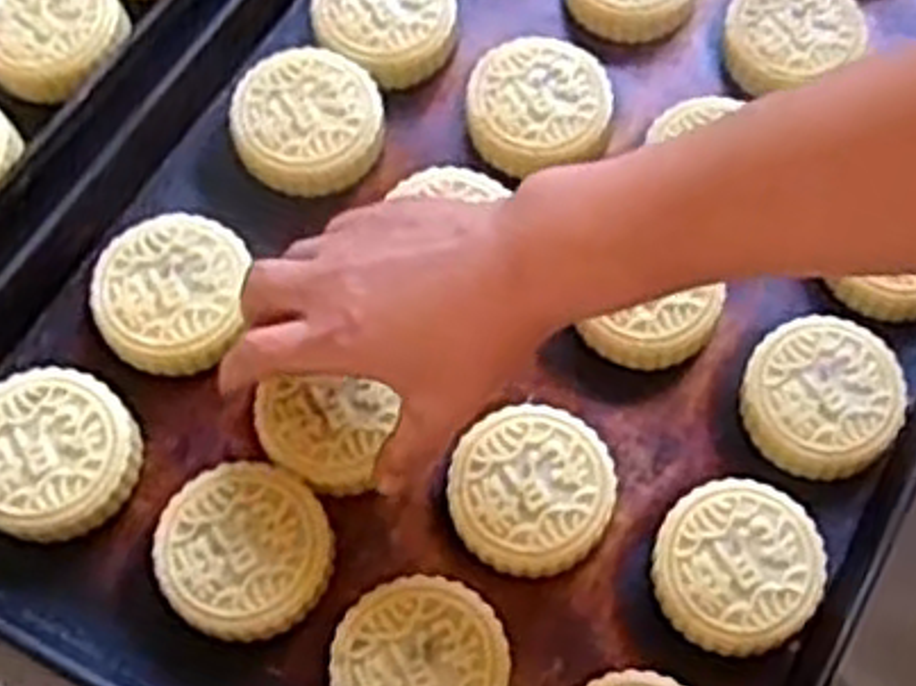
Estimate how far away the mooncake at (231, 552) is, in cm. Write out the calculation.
Edges: (151, 552), (335, 552)
Actual size ≈ 7.7 cm
Size in the image = 335 - 151 = 184 px
Focal length ≈ 1290 px
Depth = focal length * actual size / size in the image = 1290 * 7.7 / 184 = 54.0 cm
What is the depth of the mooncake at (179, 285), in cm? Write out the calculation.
Edges: (88, 296), (241, 296)
Actual size ≈ 7.0 cm
Size in the image = 241 - 88 = 153 px
Depth = focal length * actual size / size in the image = 1290 * 7.0 / 153 = 59.0 cm
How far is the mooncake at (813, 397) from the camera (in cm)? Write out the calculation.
Edges: (739, 399), (908, 400)
Actual size ≈ 7.7 cm
Size in the image = sqrt((908 - 739)^2 + (400 - 399)^2) = 169 px
Depth = focal length * actual size / size in the image = 1290 * 7.7 / 169 = 58.8 cm
